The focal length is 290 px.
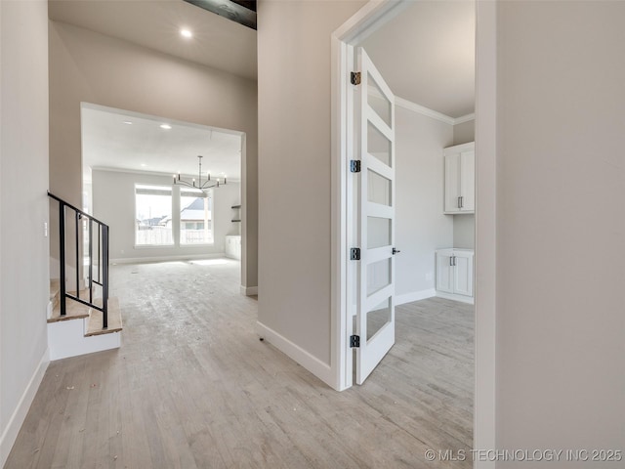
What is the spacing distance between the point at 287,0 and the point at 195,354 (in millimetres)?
3122

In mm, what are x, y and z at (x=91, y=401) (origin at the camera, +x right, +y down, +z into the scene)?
(-1420, 1069, 1840)

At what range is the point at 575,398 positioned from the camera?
3.06 feet

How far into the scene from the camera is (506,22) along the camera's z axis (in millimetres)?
1064

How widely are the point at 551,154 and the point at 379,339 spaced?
1.83 m

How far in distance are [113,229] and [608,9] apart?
10993mm

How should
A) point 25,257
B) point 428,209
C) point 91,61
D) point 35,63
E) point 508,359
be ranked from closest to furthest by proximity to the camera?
1. point 508,359
2. point 25,257
3. point 35,63
4. point 91,61
5. point 428,209

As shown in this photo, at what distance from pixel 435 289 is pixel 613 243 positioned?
413 centimetres

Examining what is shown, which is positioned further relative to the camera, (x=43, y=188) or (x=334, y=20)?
(x=43, y=188)

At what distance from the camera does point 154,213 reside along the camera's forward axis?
32.9 feet

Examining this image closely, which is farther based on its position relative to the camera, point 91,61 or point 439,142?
point 439,142

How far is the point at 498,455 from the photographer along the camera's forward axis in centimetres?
110

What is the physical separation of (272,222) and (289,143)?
0.74 metres

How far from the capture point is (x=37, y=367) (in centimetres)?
201

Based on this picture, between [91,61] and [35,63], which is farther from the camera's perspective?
[91,61]

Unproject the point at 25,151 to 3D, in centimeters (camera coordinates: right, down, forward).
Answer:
(-184, -53, 184)

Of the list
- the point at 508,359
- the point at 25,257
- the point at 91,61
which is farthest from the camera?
the point at 91,61

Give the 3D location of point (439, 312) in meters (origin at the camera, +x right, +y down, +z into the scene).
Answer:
(1.71, 1.04, 3.85)

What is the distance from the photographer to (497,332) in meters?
1.10

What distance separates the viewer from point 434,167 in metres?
4.76

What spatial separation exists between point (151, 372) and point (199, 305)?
1.93 metres

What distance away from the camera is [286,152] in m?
2.48

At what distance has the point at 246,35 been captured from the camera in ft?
11.6
